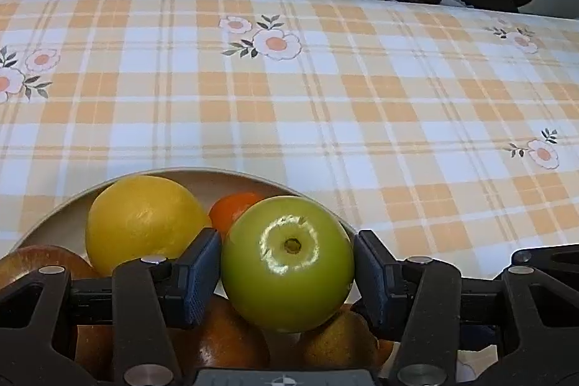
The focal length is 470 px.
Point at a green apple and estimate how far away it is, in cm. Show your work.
Position in the image: (286, 253)
Edge pixels: (287, 196), (287, 332)
Size in pixels = 332 - 196 = 136 px
True size ≈ 4.5 cm
Depth = focal length · true size / size in pixels = 470 · 4.5 / 136 = 15.6 cm
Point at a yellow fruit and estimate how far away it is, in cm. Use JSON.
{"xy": [144, 214], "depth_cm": 17.5}
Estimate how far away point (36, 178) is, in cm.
24.4
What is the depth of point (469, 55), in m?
0.405
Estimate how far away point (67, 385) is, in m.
0.054
